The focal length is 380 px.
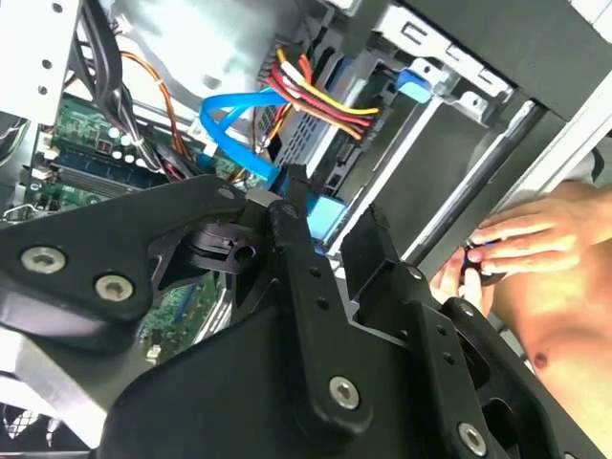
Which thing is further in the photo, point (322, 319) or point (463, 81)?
point (463, 81)

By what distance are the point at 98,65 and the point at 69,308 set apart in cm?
15.7

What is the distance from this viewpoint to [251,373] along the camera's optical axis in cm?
6.7

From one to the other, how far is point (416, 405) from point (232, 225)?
0.068 m

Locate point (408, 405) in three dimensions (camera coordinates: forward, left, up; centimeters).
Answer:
(7.4, -2.1, -3.5)

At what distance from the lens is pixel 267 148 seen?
27.6cm

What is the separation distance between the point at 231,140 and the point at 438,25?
9.7 centimetres

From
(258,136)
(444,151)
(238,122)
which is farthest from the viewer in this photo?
(238,122)

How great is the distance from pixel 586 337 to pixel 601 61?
1.943 ft

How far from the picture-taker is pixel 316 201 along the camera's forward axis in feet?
0.679

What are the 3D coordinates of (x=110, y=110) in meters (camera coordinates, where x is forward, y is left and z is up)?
(0.220, 0.113, 0.069)

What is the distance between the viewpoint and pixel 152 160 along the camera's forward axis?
255 mm

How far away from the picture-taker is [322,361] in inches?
2.60

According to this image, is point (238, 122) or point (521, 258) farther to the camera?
point (521, 258)

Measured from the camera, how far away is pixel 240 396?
6.2 centimetres

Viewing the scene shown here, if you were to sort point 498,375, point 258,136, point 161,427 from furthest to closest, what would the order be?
point 258,136, point 498,375, point 161,427

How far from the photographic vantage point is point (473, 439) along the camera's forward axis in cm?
6.5

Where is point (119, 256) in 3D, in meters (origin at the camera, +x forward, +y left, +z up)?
(0.071, 0.035, -0.005)

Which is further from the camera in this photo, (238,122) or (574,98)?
(238,122)

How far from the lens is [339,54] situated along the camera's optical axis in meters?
0.217

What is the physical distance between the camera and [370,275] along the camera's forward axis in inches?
4.95

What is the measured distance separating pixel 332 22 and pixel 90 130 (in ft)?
0.644

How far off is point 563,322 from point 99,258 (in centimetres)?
76.8
